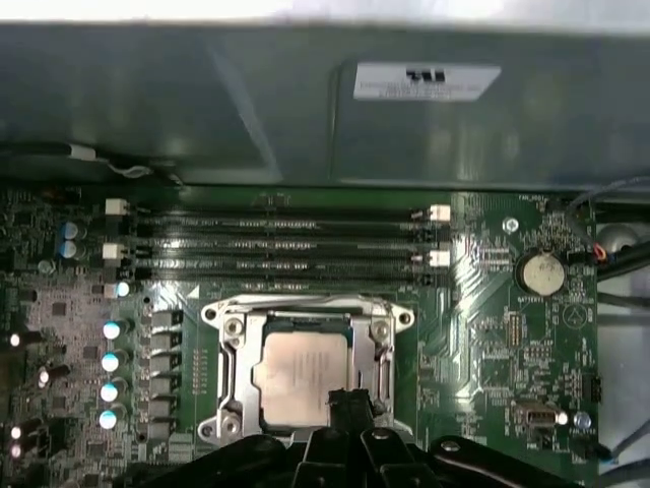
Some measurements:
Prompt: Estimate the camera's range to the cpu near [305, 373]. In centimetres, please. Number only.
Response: 18.6

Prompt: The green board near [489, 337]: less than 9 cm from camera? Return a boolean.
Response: False

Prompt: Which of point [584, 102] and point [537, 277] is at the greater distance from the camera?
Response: point [537, 277]

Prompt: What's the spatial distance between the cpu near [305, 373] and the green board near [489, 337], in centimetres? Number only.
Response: 9.1

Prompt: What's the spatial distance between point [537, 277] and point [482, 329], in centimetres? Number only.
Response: 3.6

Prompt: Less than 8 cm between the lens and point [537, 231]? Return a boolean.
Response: False

